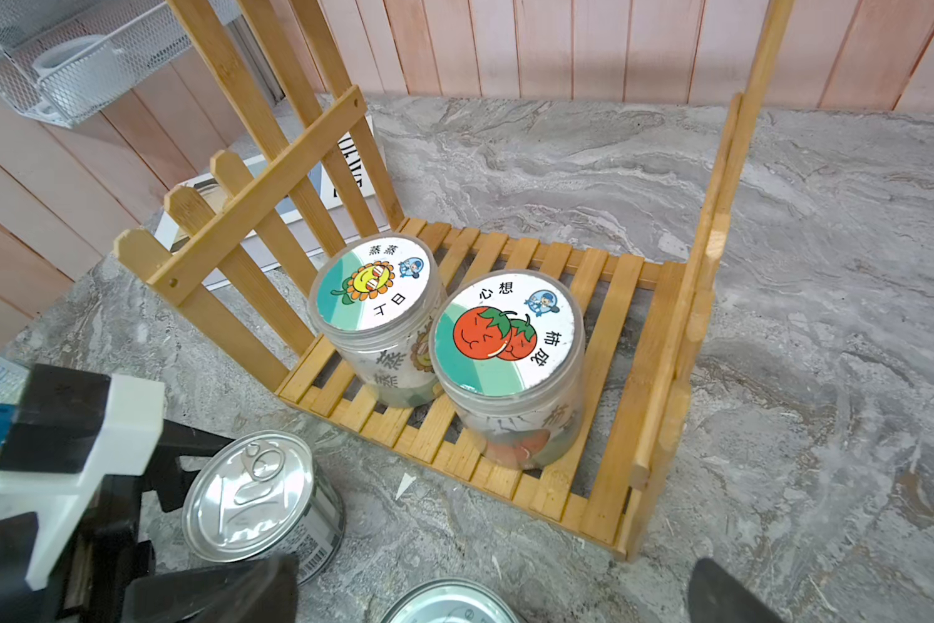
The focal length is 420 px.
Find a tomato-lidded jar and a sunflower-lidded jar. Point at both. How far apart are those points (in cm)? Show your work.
Tomato-lidded jar: at (508, 331), depth ≈ 22.4 cm
Sunflower-lidded jar: at (379, 287), depth ≈ 26.1 cm
Offset in the image plane ≈ 8.3 cm
Depth offset = 26.1 - 22.4 = 3.7 cm
Distance = sqrt(offset in the image plane^2 + depth offset^2) = sqrt(8.3^2 + 3.7^2) = 9.1 cm
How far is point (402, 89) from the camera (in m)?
0.70
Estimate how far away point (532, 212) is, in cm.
44.1
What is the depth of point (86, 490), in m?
0.18
